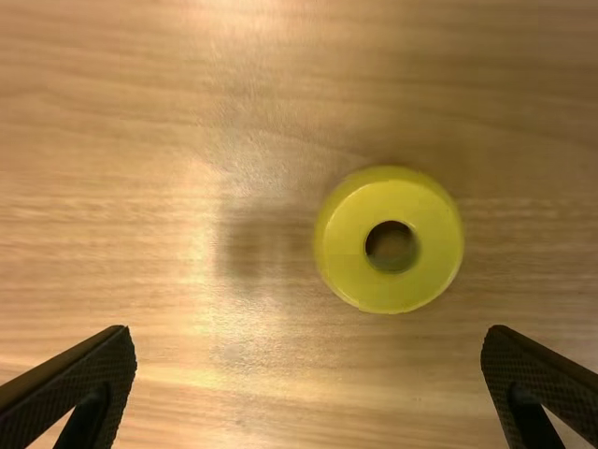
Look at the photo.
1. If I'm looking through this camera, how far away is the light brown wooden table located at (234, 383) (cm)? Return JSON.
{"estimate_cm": 14.8}
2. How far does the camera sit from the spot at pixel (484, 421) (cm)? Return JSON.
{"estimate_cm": 14.4}
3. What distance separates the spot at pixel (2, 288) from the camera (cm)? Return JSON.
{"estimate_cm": 14.6}
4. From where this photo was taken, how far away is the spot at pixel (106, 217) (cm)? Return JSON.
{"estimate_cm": 13.7}
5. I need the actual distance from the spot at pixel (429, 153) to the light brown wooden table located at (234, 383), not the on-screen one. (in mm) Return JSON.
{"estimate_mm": 116}
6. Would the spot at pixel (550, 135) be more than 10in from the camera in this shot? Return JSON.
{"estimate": false}
